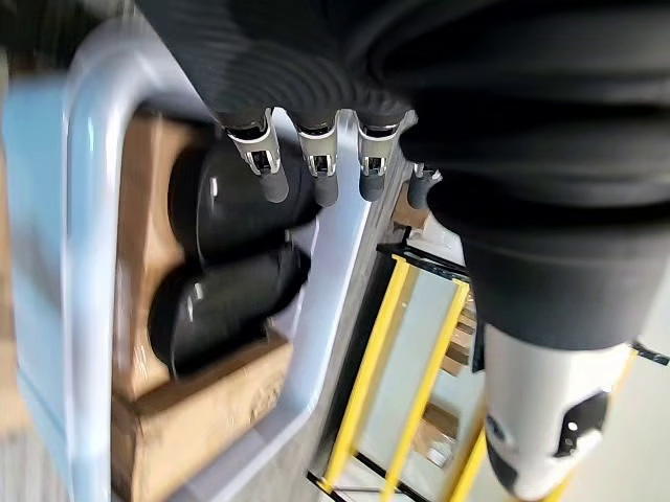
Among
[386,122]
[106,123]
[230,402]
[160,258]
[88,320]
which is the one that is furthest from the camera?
[230,402]

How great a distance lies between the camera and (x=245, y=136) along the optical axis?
5.08 inches

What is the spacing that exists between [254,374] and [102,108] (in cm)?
37.2

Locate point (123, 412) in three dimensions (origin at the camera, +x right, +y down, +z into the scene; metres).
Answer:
(-0.231, 0.150, 0.347)

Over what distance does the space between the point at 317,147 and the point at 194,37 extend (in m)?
0.09

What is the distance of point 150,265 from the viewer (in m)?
0.31

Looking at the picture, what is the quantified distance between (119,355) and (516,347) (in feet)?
1.26

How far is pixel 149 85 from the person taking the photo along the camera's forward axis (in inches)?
8.41

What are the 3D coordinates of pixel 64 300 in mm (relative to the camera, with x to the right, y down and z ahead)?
(-182, 20, 215)

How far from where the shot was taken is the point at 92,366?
0.23 metres

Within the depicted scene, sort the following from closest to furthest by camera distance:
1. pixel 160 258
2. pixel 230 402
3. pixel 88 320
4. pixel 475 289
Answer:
pixel 475 289, pixel 88 320, pixel 160 258, pixel 230 402

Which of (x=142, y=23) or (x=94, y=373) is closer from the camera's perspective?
(x=142, y=23)

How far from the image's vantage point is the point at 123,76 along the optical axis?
19.7 cm

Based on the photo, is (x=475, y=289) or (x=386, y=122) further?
(x=386, y=122)

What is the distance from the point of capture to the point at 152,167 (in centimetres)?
28.1

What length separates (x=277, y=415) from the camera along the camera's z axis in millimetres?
547

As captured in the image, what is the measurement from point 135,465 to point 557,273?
44.4 centimetres

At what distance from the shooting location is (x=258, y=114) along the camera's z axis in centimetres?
11.1

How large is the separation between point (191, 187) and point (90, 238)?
11.1cm

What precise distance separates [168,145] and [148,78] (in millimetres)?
82

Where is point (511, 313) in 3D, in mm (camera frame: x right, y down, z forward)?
(32, 8, 63)

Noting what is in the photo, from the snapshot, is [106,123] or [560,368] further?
[106,123]

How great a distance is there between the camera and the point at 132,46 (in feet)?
0.66
